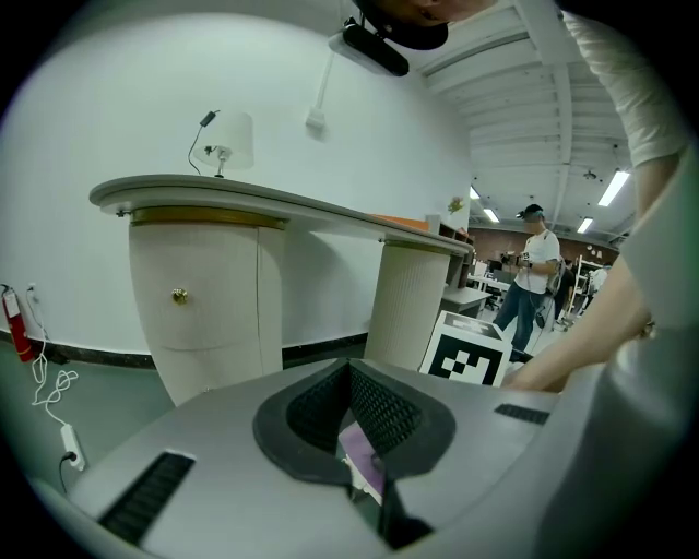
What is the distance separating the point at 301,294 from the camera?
33.42 inches

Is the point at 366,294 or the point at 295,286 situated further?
the point at 366,294

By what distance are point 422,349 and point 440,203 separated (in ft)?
4.297

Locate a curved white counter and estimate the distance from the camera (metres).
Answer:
[262, 203], 0.214 metres

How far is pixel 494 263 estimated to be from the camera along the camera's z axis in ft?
12.011

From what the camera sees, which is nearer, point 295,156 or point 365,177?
point 295,156

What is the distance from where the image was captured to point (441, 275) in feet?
1.891

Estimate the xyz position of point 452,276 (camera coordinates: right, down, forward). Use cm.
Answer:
(112.4, -2.7, 155.2)

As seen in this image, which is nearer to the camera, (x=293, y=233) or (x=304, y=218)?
(x=304, y=218)

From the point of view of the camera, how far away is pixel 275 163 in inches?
24.94

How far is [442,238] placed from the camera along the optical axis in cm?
46.3

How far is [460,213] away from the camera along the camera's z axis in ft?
5.015

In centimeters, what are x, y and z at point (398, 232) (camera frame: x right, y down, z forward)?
(13.4, -12.1, 40.1)

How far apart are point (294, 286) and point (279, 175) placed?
0.546m

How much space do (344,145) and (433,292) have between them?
88.0 cm

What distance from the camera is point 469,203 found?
161.0cm

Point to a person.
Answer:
(534, 272)

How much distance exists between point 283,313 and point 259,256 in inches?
23.14

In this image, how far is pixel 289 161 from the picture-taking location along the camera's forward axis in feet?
2.171
